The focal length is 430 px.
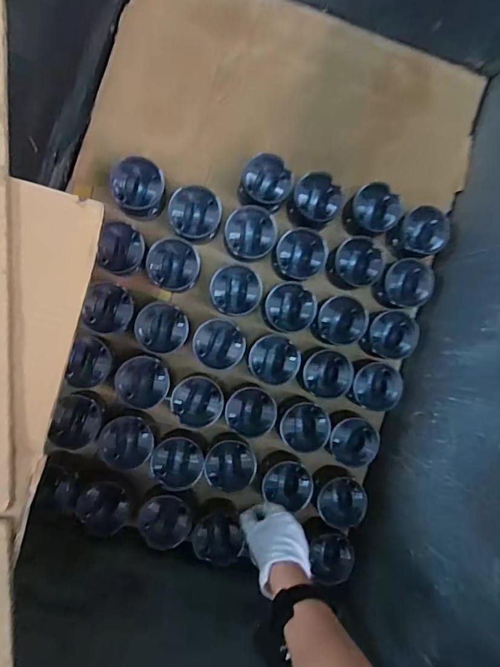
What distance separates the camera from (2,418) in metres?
0.322

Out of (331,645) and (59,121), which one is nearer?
(331,645)

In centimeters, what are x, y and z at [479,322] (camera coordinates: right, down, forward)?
(35.3, -1.6, 66.3)

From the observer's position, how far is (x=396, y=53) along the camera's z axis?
0.834m

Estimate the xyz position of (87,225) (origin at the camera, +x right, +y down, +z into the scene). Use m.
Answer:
(-0.125, -0.083, 0.332)

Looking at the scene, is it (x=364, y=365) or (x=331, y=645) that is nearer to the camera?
(x=331, y=645)

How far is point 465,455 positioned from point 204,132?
71.7 cm

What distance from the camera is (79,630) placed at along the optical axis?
0.507 metres

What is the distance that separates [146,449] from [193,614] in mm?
256

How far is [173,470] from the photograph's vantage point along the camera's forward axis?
2.497ft

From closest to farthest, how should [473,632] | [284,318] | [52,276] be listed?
[52,276]
[473,632]
[284,318]

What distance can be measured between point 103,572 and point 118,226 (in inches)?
22.72

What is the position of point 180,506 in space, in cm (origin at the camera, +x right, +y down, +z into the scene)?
(-12.2, 30.3, 75.5)

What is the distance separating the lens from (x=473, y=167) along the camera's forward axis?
81.5cm

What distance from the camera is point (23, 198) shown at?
1.083 feet

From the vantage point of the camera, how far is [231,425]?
756 mm

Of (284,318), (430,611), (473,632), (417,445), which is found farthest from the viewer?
(284,318)

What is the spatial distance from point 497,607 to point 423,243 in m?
0.574

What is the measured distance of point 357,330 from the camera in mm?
771

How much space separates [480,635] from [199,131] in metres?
0.880

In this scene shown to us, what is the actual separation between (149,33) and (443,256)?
0.688 metres

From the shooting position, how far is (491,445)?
0.558 m

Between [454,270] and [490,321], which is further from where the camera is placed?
[454,270]
